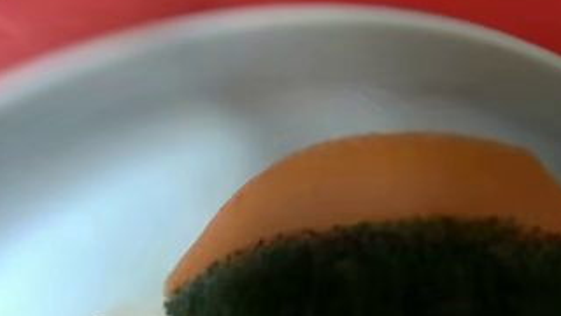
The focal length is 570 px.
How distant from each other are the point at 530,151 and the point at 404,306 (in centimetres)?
4.4

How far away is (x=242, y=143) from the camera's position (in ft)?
0.304

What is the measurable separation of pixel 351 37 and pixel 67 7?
42mm

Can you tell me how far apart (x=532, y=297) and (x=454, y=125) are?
0.035 meters

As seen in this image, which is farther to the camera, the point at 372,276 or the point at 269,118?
the point at 269,118

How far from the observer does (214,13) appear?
3.68 inches

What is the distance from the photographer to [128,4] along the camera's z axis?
0.301 ft

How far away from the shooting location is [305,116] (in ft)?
0.306

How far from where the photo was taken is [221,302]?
0.074m

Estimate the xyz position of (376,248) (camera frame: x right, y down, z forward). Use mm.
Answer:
(12, 11, 68)

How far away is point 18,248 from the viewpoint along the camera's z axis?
0.294 ft

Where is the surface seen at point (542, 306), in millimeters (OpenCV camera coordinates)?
(34, 19, 69)

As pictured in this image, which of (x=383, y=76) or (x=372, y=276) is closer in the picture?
(x=372, y=276)

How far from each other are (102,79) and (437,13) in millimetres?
56

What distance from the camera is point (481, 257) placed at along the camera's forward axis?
0.220 ft

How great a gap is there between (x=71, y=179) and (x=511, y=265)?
64 mm

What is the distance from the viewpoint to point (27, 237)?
0.090 metres

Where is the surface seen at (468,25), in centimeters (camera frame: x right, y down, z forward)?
(3.4, -2.4, 9.9)

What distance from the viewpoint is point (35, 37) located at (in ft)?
0.295
